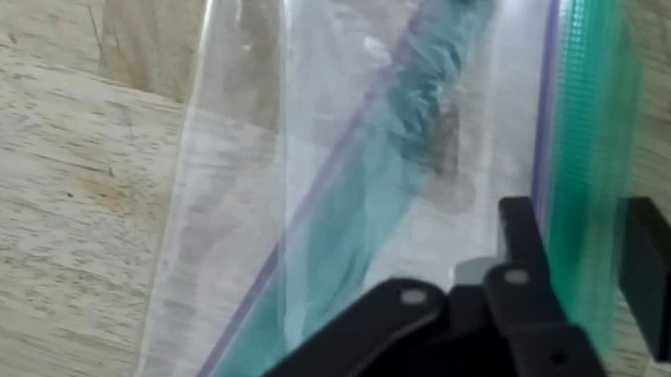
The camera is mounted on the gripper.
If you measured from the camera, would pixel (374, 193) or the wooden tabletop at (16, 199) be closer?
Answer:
Pixel (374, 193).
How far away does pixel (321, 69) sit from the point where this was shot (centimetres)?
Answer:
Approx. 19.4 centimetres.
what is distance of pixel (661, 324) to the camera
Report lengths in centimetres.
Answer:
Approx. 13.1 centimetres.
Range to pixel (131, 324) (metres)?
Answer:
Approx. 0.243 metres.
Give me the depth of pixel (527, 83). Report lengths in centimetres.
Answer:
Approx. 16.9 centimetres.
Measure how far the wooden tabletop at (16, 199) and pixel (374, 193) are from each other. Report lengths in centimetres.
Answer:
Approx. 11.9 centimetres.
